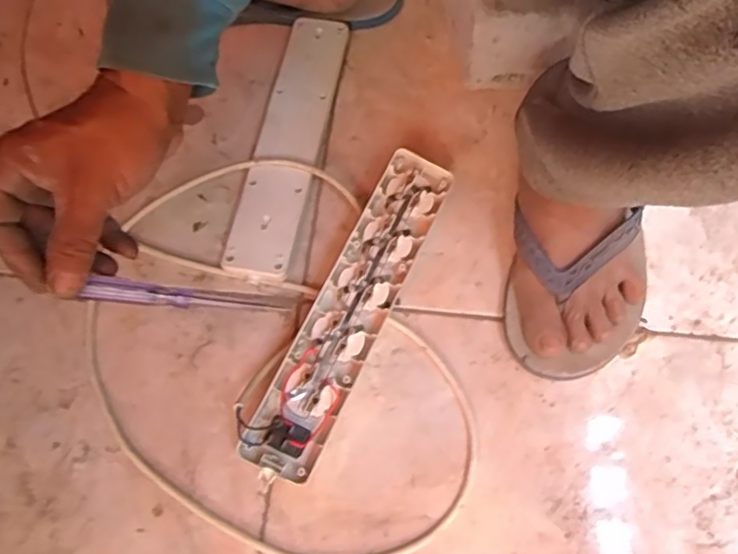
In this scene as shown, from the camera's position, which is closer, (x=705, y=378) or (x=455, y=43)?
(x=705, y=378)

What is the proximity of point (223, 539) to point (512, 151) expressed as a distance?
40.2 cm

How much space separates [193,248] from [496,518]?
1.072 feet

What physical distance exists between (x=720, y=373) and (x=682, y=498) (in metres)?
0.107

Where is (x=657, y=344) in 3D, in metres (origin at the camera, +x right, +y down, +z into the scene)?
(0.237, 0.056, 0.491)

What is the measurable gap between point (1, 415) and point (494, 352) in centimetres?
38.2

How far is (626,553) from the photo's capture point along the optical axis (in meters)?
0.432

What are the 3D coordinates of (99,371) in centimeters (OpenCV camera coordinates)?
(-20.9, 7.4, 49.8)

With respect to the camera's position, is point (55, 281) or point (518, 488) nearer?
point (55, 281)

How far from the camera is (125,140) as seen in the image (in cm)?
35.2

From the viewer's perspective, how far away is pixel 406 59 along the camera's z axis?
61.0 cm

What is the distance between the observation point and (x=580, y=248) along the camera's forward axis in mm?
476

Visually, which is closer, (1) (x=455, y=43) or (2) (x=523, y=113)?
(2) (x=523, y=113)

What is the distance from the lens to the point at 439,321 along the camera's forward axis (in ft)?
1.662

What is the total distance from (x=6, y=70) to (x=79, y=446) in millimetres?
373

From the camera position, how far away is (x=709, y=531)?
43.7cm

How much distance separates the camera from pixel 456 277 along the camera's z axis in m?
0.520

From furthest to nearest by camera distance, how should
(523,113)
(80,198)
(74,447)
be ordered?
(74,447)
(523,113)
(80,198)

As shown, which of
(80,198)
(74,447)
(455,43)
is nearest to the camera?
(80,198)

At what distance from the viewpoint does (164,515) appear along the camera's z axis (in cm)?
45.9

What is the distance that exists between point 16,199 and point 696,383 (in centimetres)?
49.1

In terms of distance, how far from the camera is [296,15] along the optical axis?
609 mm

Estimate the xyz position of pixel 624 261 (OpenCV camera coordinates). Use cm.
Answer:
(20.8, -1.2, 48.9)
